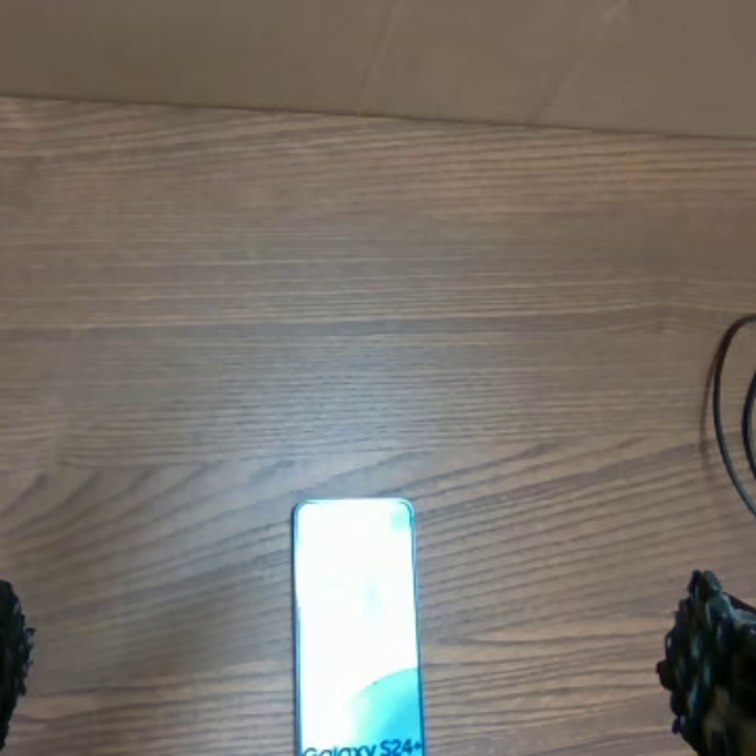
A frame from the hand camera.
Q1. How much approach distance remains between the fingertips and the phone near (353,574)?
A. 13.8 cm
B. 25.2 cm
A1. B

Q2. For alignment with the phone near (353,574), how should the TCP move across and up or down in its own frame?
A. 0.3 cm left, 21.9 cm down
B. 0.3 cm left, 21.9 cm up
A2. A

